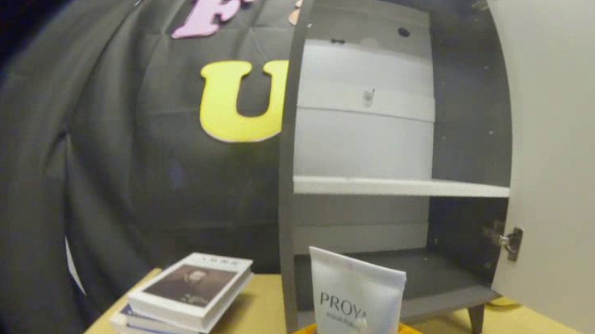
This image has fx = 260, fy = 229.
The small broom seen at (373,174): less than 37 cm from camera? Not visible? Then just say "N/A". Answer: N/A
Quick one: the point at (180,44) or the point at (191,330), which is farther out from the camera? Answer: point at (180,44)
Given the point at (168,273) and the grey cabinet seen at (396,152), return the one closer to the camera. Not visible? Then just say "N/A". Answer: point at (168,273)
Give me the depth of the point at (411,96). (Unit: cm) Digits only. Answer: 61.7
